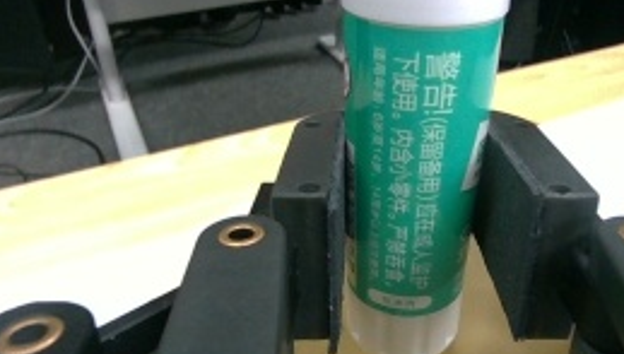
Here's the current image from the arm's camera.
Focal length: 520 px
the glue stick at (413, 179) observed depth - 9 cm.
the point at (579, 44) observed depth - 127 cm.
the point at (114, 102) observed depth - 156 cm.
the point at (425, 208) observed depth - 10 cm.
